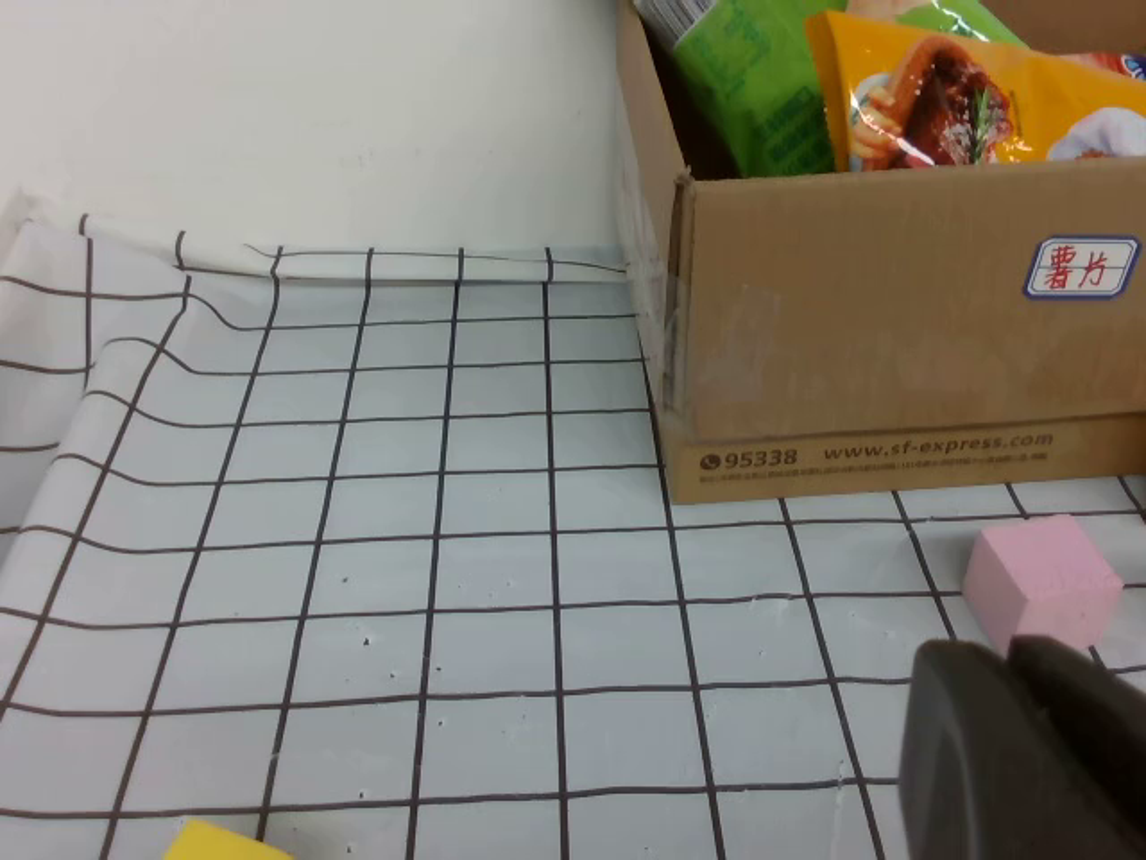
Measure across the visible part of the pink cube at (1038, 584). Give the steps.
Actual size ~ 5.6 cm
Edges: (962, 586), (1121, 582)
Size in pixels = sqrt((1121 - 962)**2 + (586 - 582)**2) = 159 px
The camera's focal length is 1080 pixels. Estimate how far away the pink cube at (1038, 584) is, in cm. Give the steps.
Distance from the camera = focal length * actual size / size in pixels = 1080 * 5.6 / 159 = 38.0 cm
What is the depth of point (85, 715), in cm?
39.2
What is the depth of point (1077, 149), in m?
0.391
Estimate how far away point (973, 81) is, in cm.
39.7
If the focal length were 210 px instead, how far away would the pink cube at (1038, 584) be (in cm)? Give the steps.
Distance from the camera = focal length * actual size / size in pixels = 210 * 5.6 / 159 = 7.4 cm
